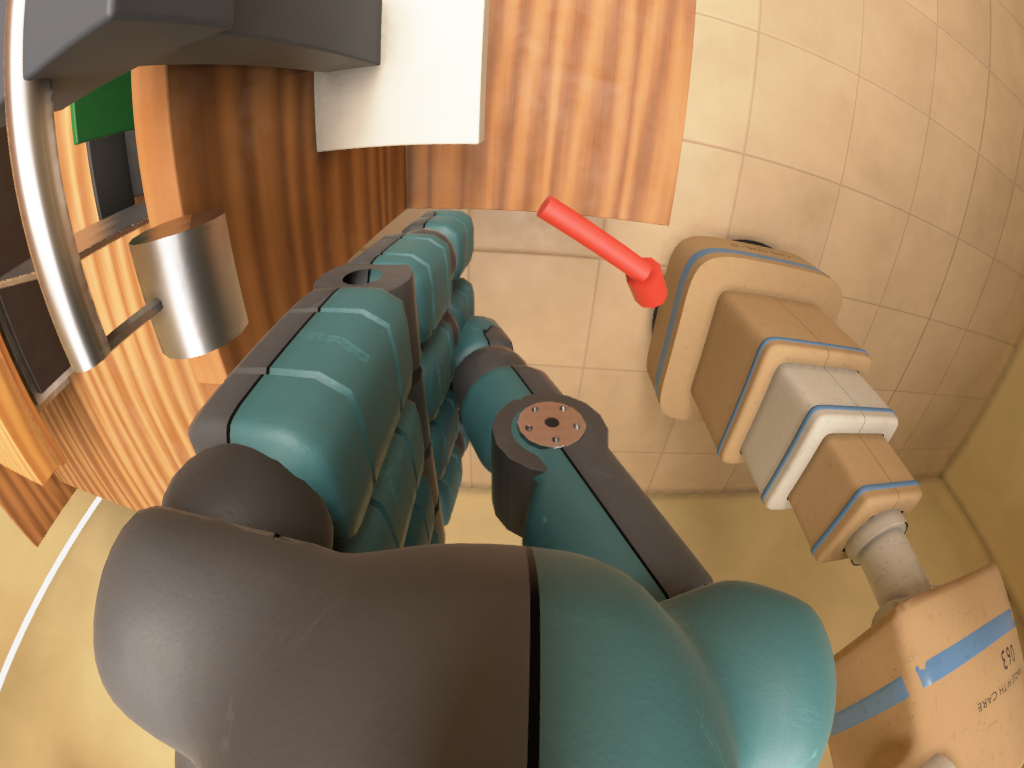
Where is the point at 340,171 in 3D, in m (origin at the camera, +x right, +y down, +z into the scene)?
(-0.166, -0.205, 0.355)

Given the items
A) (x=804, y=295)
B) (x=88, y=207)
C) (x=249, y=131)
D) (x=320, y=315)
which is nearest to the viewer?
(x=320, y=315)

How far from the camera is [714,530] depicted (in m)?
1.517

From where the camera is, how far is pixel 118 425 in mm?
579

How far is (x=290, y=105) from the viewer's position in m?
0.242

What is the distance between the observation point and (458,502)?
1.613m

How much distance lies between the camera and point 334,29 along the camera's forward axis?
0.578ft

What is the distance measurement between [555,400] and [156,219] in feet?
0.758

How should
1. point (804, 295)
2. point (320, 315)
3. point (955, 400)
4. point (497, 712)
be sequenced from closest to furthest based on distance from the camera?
point (497, 712) → point (320, 315) → point (804, 295) → point (955, 400)

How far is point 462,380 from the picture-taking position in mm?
144

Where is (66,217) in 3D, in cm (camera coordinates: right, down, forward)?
(-12.7, -4.8, 6.7)

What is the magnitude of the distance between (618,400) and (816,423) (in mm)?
806

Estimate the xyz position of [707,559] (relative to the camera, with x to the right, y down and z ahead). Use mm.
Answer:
(739, 663, 1407)

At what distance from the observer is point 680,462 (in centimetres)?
156.9

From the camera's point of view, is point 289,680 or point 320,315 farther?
point 320,315

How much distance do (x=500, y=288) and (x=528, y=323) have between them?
137 mm

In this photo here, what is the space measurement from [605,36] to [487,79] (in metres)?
0.180

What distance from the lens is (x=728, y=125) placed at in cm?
87.2

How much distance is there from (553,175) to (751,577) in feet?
5.028

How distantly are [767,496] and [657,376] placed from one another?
504 mm

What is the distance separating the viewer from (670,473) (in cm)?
160.6

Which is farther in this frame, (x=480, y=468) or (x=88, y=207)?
(x=480, y=468)
